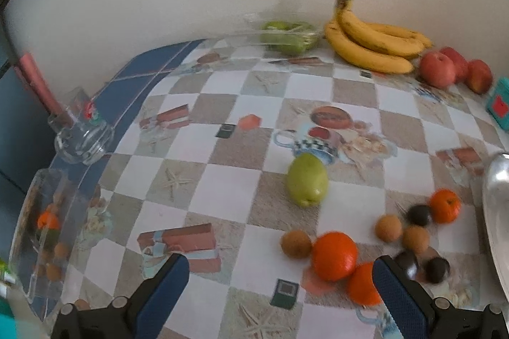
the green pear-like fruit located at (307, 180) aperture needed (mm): 37
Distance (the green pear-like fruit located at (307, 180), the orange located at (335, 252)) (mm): 66
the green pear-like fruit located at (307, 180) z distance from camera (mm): 188
